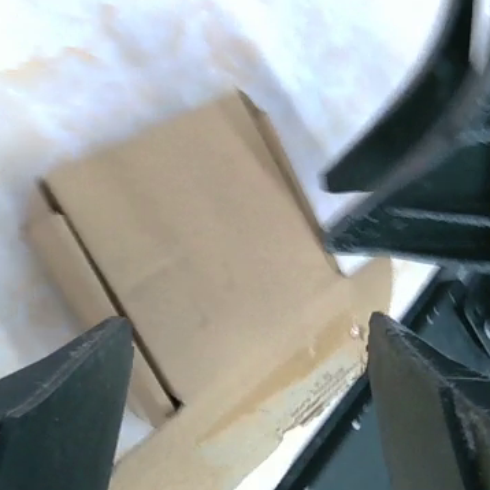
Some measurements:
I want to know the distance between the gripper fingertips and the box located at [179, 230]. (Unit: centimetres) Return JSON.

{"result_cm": 8.1}

